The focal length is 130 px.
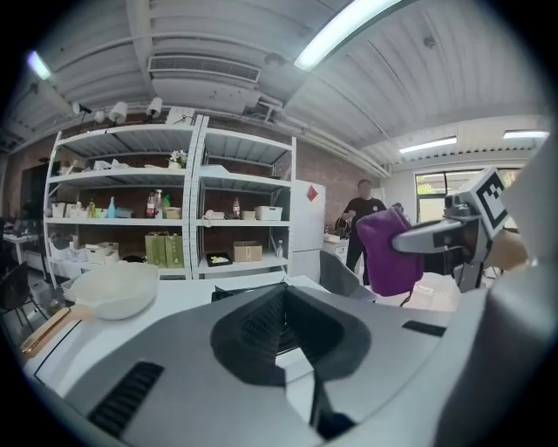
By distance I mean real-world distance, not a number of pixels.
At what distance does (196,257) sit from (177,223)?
1.078 ft

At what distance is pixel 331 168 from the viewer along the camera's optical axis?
2.633 m

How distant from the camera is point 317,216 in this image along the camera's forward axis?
1638mm

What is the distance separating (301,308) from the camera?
88 mm

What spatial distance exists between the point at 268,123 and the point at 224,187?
46.68 inches

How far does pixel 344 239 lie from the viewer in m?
2.123

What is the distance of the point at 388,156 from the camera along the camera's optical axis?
2886mm

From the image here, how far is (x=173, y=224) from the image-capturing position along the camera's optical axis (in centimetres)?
90.5

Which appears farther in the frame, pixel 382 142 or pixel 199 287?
pixel 382 142

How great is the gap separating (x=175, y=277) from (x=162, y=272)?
1.611 ft

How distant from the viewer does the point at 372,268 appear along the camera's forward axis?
182mm

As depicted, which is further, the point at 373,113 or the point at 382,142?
the point at 382,142

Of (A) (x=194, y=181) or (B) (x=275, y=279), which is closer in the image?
(B) (x=275, y=279)

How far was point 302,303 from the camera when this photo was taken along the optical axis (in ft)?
0.286

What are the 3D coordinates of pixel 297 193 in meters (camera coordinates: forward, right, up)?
(1.492, 0.189, 0.343)

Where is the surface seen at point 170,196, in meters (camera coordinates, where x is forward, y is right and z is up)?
(1.355, -1.391, 0.330)

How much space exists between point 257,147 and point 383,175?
12.826 ft
